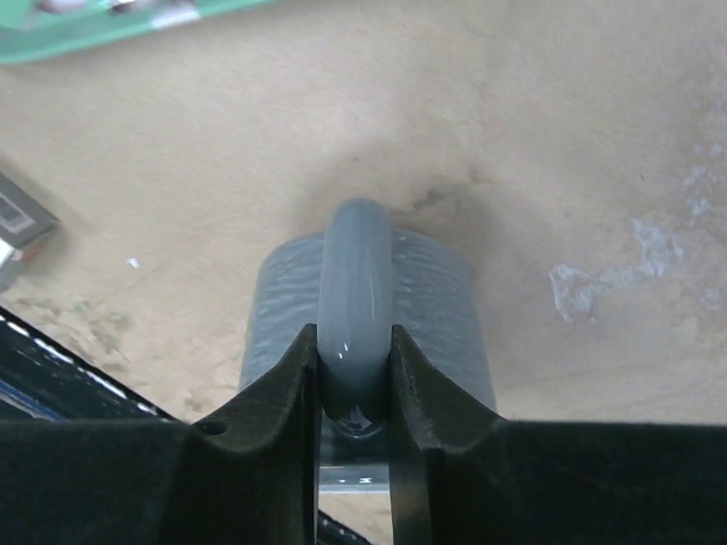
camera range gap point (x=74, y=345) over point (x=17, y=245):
75 millimeters
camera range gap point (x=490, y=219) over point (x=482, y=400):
64 millimeters
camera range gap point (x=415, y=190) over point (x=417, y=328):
66 millimeters
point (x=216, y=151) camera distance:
224 millimeters
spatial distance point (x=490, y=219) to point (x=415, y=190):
36 millimeters
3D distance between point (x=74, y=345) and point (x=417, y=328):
256 millimeters
